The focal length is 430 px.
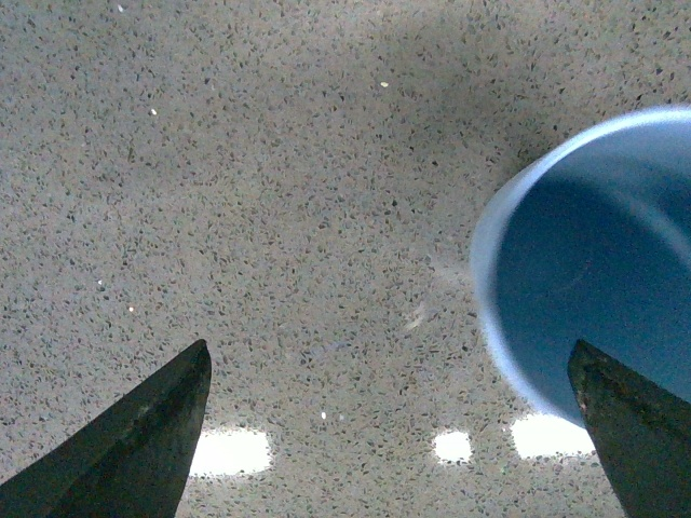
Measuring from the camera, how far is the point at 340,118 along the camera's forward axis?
0.20 m

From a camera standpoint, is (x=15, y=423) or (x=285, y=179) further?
(x=15, y=423)

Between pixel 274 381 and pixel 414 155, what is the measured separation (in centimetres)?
12.8

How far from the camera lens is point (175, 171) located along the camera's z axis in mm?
210

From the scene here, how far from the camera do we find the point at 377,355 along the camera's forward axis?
0.21m

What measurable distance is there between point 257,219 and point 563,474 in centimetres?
19.2

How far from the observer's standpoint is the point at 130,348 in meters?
0.22

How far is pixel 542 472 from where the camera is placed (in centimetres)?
20.7

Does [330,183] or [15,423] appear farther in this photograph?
[15,423]

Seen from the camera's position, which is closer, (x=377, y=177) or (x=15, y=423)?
(x=377, y=177)

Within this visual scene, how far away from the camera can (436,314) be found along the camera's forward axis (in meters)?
0.20

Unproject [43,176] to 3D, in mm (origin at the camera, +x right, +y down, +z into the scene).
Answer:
(-153, -45, 217)

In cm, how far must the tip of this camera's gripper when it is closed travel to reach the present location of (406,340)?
10.8

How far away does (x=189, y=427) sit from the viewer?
0.290ft

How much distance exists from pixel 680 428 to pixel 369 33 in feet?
0.62

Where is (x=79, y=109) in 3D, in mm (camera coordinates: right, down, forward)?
(-132, -78, 213)

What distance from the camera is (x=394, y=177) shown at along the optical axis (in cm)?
20.1

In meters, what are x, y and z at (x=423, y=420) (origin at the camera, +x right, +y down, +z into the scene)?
(0.039, 0.076, 0.210)

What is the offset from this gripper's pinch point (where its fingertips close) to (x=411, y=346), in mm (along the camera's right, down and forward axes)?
(23, 18, 106)

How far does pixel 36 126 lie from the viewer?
21.5 centimetres

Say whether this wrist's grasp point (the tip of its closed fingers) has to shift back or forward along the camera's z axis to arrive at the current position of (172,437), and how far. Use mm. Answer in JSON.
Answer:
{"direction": "back", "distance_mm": 20}

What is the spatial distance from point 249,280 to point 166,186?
62 mm

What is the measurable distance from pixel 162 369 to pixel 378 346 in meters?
0.13

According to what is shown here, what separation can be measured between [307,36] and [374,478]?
0.713 ft

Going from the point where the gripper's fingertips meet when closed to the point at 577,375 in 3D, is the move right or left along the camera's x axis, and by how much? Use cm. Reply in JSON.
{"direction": "right", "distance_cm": 4.4}
